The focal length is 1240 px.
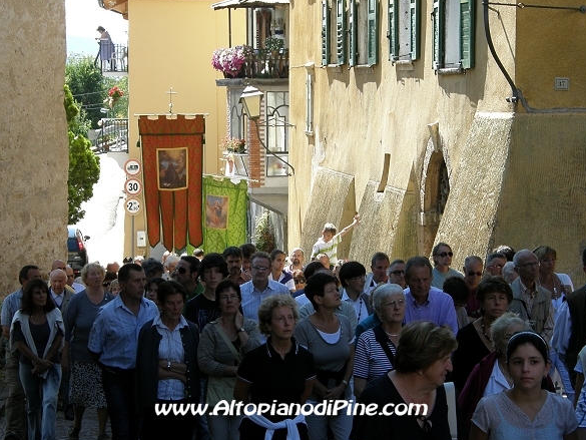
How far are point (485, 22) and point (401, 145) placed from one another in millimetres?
6291

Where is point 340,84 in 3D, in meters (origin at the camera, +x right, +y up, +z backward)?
(0.94, 2.71, -24.86)

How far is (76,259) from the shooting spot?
106 feet

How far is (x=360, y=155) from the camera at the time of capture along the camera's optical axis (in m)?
23.2

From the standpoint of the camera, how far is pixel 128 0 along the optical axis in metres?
44.6

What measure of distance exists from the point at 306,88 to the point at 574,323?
68.9 feet

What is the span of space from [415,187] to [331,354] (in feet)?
35.8

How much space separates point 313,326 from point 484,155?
22.2 feet

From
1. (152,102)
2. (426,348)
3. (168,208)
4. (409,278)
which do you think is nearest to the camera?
(426,348)

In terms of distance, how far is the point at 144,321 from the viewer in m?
9.28

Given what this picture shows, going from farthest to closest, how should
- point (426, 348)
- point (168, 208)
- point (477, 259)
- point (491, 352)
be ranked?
point (168, 208) > point (477, 259) > point (491, 352) > point (426, 348)

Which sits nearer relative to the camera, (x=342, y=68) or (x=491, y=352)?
(x=491, y=352)

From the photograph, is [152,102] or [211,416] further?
[152,102]

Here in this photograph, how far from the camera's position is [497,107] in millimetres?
14527

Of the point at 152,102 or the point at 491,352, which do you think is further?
the point at 152,102

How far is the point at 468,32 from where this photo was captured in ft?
50.1

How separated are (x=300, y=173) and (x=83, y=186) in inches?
483

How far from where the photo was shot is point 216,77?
148 ft

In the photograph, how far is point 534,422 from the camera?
5.64 metres

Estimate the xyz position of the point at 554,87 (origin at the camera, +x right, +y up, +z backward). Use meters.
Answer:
(2.95, 1.49, -14.01)

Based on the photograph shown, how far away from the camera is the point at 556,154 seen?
13809 mm

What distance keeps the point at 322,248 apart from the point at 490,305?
37.0ft

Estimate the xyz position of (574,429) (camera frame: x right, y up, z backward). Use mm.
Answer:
(1294, -963, -5700)
